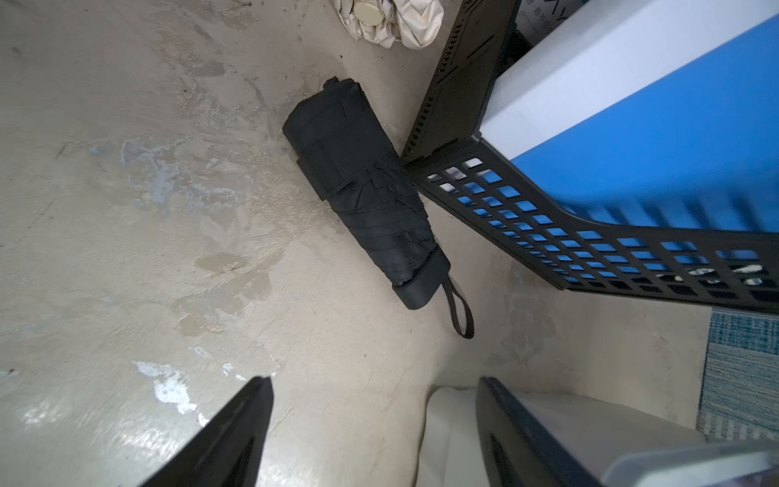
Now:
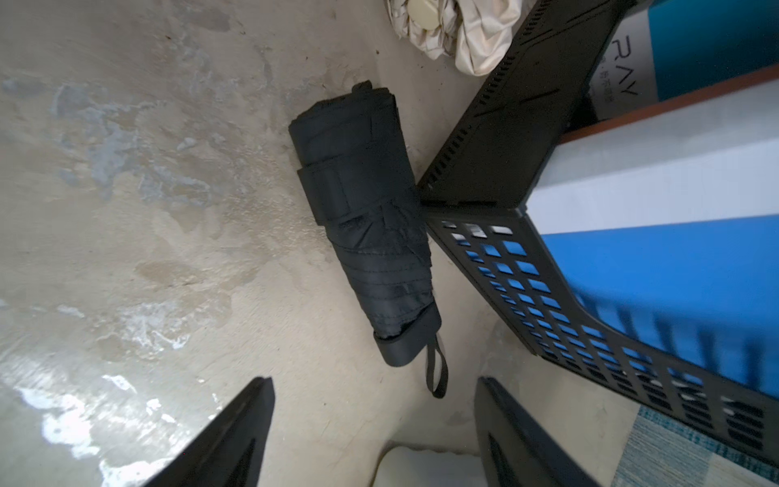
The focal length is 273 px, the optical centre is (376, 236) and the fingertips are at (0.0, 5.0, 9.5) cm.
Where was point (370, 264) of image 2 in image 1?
[370, 221]
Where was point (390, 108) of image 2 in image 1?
[357, 93]
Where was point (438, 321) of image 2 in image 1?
[447, 263]
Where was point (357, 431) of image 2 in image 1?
[400, 378]
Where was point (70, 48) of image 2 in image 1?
[125, 115]
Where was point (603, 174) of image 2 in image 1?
[534, 86]
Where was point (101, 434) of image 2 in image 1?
[195, 393]
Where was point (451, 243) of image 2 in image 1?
[443, 196]
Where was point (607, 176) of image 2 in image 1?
[538, 86]
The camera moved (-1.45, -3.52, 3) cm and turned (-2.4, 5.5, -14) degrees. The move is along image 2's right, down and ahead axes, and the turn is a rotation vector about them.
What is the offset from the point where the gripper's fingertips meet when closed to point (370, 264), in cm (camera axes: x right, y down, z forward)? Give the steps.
Same point in image 1: (370, 221)
Lens distortion: small
With the camera's turn undone = (370, 221) rotated by (2.4, -5.5, 14) degrees = (349, 205)
Disparity in y = 205 - 264 = -59 px
Pixels from centre = 205 - 236 = -31 px
Depth = (focal length * move down - pixels from centre * move ahead) / disparity = (273 * (-3.52) - (-31) * 3) / (-59) = (-960.96 - (-93)) / (-59) = -867.96 / (-59) = 14.7 cm
Right of the camera = (x - centre x) * depth / focal length = (370 - 376) * 14.7 / 273 = -0.3 cm
Down from the camera = (y - centre y) * depth / focal length = (264 - 236) * 14.7 / 273 = 1.5 cm
From the fingertips = (right, down, depth) - fingertips = (-0.3, 1.5, 14.7) - (0.0, 5.0, 9.5) = (-0.3, -3.5, 5.2) cm
Between the fingers? no
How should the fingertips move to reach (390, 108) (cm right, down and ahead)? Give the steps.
Same point in image 1: (357, 93)
Lens distortion: small, but non-square pixels can throw off triangulation
Depth by eye ≈ 14.7 cm
Right of the camera ≈ 0.7 cm
Down from the camera ≈ -6.5 cm
From the fingertips = (right, down, depth) - fingertips = (0.7, -6.5, 14.7) - (0.0, 5.0, 9.5) = (0.7, -11.5, 5.2) cm
Between the fingers? no
